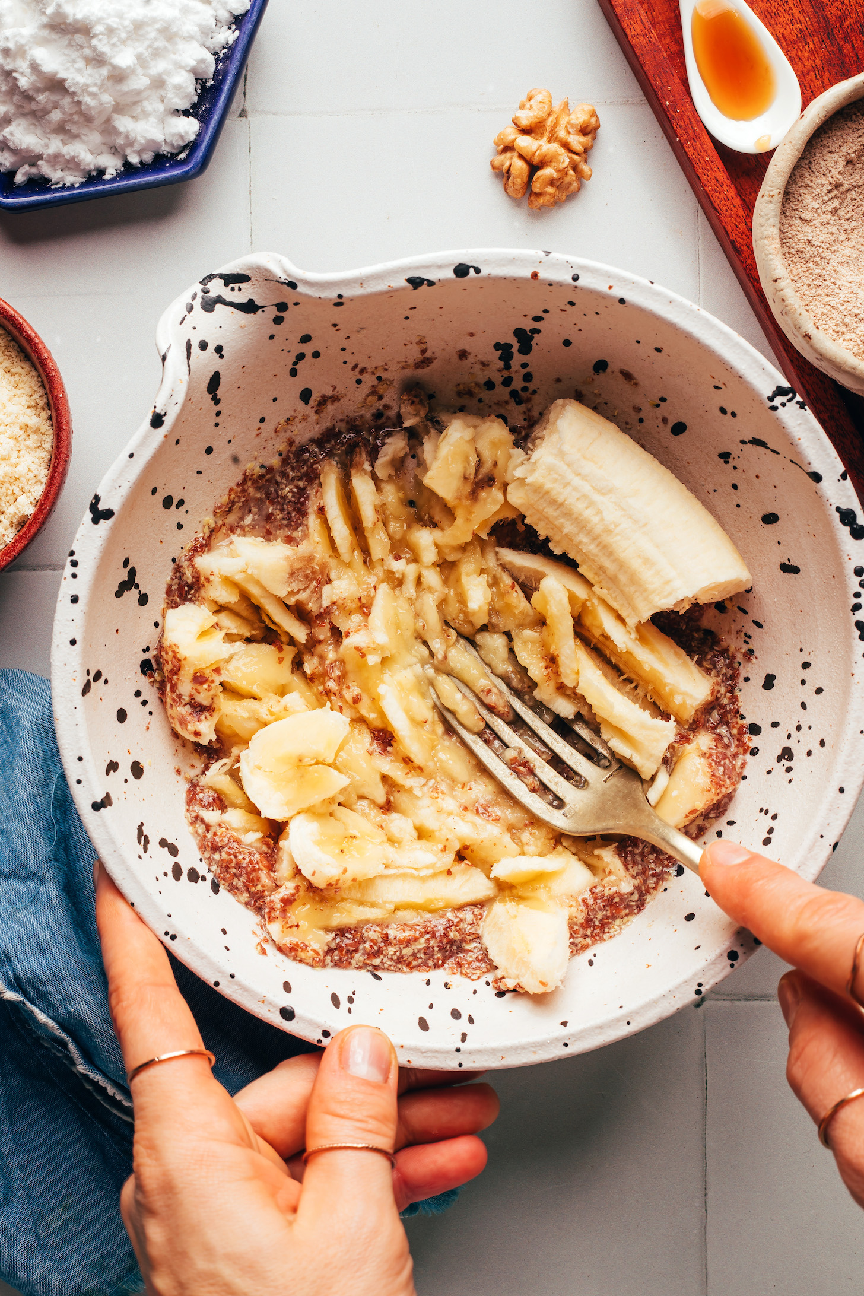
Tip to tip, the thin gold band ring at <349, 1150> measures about 2.0 cm.
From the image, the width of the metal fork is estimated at 2.7 cm.
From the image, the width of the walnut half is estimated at 2.9 cm.
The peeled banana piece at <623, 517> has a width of 3.3 cm.
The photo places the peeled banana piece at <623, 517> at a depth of 28.5 cm.
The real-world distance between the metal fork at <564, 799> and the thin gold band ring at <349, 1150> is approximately 10.2 cm.
